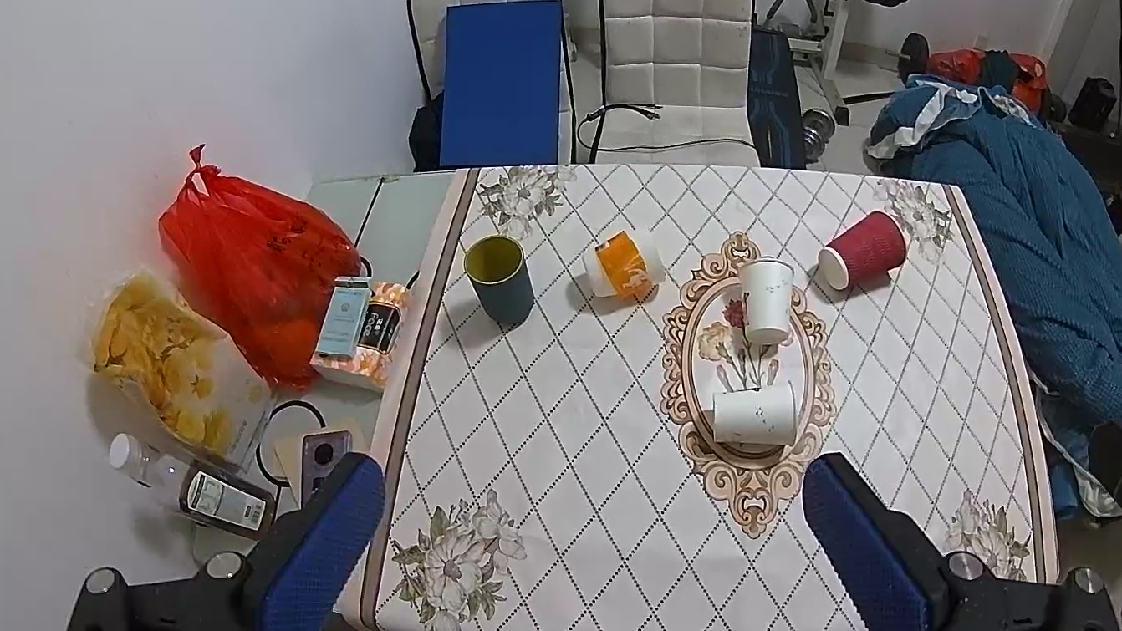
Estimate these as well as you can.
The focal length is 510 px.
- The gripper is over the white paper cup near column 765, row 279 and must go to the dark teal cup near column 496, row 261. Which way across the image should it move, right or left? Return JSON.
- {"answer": "left"}
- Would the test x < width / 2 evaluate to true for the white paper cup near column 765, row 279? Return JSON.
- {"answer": "no"}
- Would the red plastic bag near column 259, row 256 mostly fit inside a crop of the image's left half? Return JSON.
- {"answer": "yes"}
